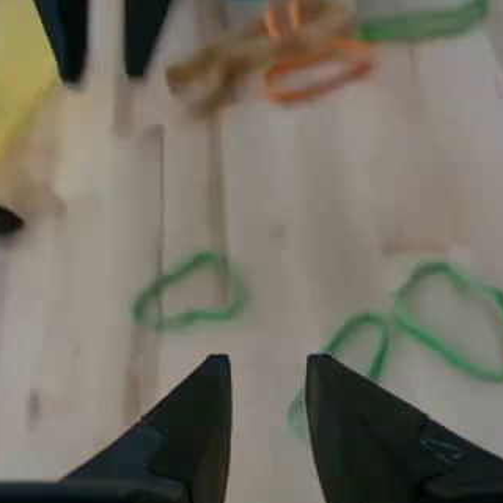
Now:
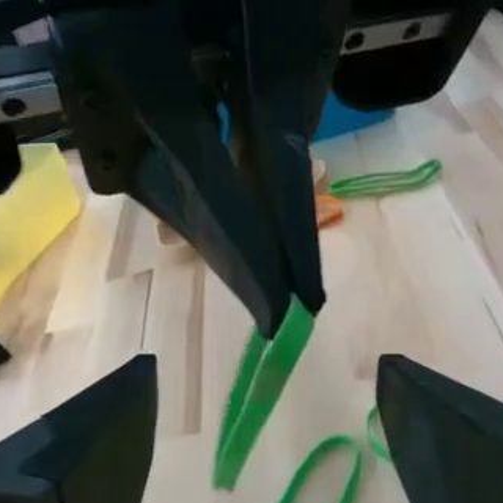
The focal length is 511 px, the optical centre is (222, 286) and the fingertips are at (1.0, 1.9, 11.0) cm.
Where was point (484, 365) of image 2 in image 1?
out of view
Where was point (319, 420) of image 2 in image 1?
[348, 296]
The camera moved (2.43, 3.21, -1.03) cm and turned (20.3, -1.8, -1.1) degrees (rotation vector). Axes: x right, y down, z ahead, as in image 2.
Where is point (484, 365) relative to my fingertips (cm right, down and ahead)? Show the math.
Match in image 1: out of view, so can't triangulate
Depth by eye: about 25.4 cm
Right of the camera = (x - centre x) * depth / focal length = (484 - 222) * 25.4 / 511 = 13.0 cm
Down from the camera = (y - centre y) * depth / focal length = (365 - 286) * 25.4 / 511 = 3.9 cm
From the fingertips = (right, down, depth) - fingertips = (13.0, 3.9, 25.4) - (1.0, 1.9, 11.0) = (12.0, 2.0, 14.4) cm
Between the fingers? no
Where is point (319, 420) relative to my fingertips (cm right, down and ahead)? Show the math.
Match in image 1: (348, 296)
Lens distortion: small
With the camera's turn undone = (348, 296) rotated by (-20.3, 1.8, 1.1) degrees = (373, 490)
Parallax in y = 490 - 420 = 70 px
Pixels from centre = 490 - 286 = 204 px
Depth = (focal length * move down - pixels from centre * move ahead) / parallax = (511 * 3.21 - 204 * (-1.03)) / 70 = (1640.31 - (-210.12)) / 70 = 1850.43 / 70 = 26.4 cm
Right of the camera = (x - centre x) * depth / focal length = (319 - 222) * 26.4 / 511 = 5.0 cm
Down from the camera = (y - centre y) * depth / focal length = (420 - 286) * 26.4 / 511 = 6.9 cm
From the fingertips = (right, down, depth) - fingertips = (5.0, 6.9, 26.4) - (1.0, 1.9, 11.0) = (4.0, 5.0, 15.4) cm
Between the fingers? no
